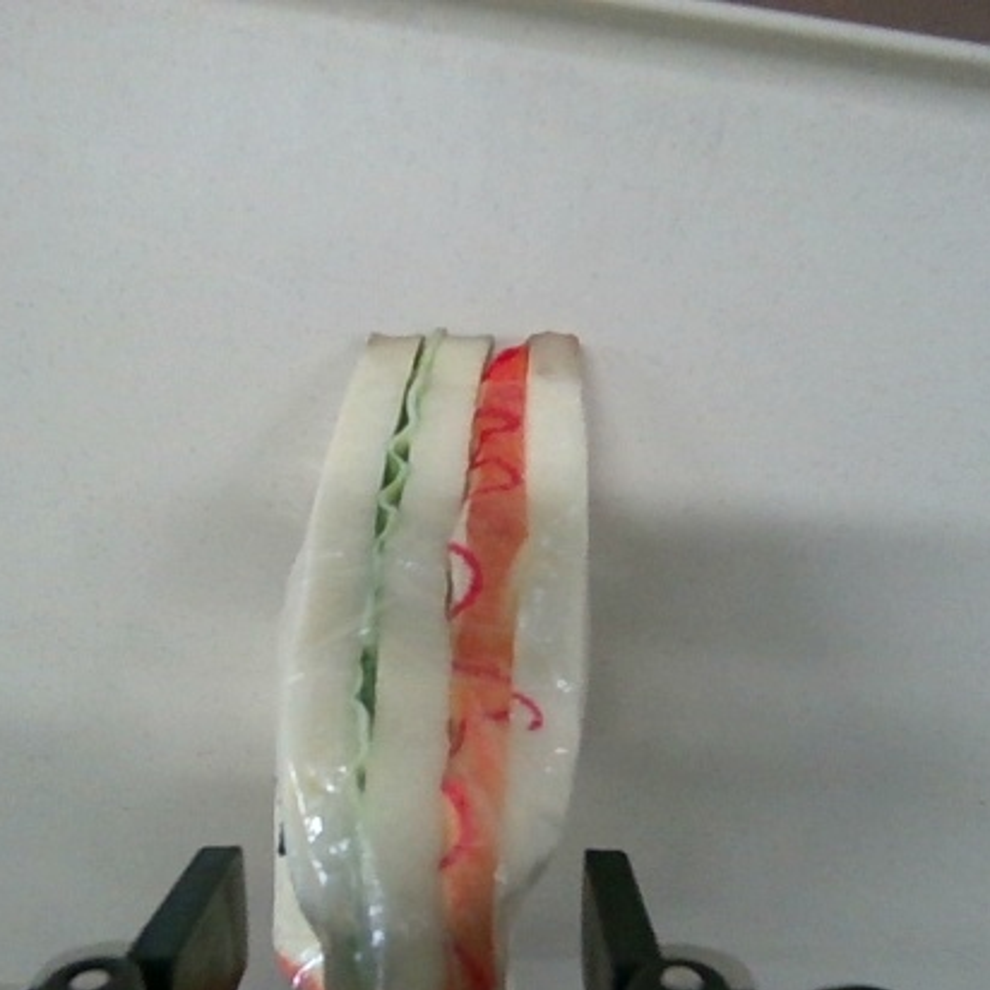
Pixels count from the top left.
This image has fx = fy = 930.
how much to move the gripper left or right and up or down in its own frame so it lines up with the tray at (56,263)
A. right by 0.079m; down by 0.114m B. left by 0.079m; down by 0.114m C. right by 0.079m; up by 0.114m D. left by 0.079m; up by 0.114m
D
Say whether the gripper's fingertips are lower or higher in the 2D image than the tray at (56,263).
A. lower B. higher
A
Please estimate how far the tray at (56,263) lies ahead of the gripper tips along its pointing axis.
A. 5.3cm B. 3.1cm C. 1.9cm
A
